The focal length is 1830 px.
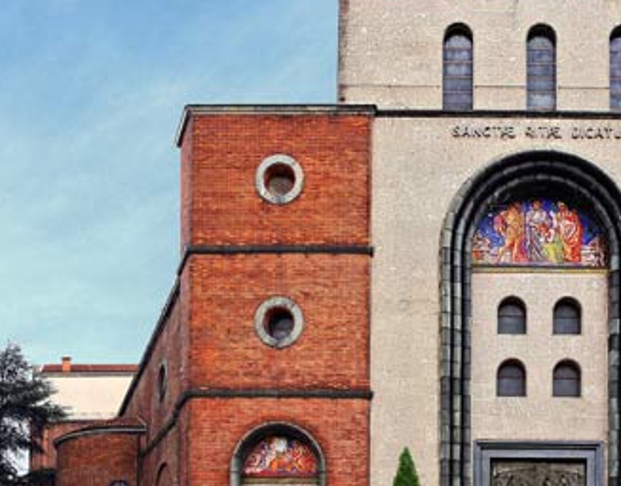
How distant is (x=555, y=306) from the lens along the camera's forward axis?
41193 mm

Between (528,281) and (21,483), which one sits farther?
(21,483)

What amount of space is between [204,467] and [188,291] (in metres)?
3.93

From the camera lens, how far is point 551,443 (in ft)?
133

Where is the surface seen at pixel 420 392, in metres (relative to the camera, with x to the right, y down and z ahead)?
(2.43, 3.29, 40.50)

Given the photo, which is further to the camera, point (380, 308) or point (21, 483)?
point (21, 483)

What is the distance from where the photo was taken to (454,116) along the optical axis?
136ft

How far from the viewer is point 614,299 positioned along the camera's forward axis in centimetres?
4094

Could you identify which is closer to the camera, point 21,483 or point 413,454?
point 413,454

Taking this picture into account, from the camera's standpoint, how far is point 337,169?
4120 centimetres

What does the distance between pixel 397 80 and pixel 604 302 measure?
6927mm

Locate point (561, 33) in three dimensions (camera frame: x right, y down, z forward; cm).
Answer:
(578, -484, 4202)

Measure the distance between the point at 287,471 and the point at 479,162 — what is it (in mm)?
8126

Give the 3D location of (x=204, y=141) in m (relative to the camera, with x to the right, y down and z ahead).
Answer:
(-2.39, -2.29, 41.41)

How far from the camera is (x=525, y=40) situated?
42.0m

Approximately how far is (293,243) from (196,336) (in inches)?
117

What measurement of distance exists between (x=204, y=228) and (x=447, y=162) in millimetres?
5671

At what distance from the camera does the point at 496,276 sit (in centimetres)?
4130

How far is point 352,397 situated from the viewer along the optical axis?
1589 inches

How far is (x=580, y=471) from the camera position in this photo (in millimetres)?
40768

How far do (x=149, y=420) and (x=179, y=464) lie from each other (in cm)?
1023
